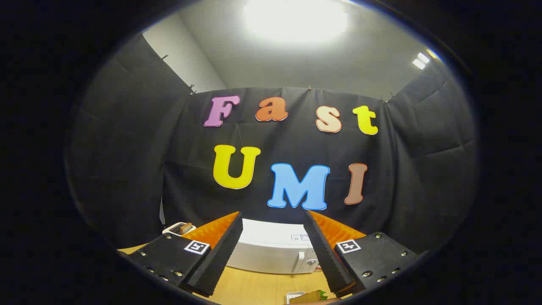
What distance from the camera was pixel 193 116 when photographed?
0.953 m

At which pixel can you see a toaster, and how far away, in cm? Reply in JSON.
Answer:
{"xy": [180, 228], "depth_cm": 46.3}

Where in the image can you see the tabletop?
[253,287]

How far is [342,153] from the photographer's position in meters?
0.775

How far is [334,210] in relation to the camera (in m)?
0.704

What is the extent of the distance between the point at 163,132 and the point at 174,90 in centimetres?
42.9

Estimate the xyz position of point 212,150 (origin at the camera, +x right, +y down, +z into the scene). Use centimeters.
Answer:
(-41.3, -5.7, 85.6)

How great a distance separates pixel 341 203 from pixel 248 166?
0.610 m

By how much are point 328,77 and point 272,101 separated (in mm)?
1585

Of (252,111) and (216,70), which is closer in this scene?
(252,111)

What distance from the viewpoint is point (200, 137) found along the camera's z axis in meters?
0.894

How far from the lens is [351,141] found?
79.4cm

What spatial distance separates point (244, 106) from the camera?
37.72 inches

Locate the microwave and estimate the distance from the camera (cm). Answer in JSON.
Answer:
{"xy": [271, 252], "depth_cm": 40.4}

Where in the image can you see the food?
(311, 296)

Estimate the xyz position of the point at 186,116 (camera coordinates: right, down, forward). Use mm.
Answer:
(-733, -401, 945)

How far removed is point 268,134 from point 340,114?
0.542m

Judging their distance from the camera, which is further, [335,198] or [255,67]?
[255,67]

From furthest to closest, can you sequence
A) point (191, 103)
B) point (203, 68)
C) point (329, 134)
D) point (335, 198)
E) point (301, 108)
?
point (203, 68)
point (191, 103)
point (301, 108)
point (329, 134)
point (335, 198)

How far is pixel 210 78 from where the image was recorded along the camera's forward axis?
176.2cm

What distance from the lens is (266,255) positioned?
0.401m
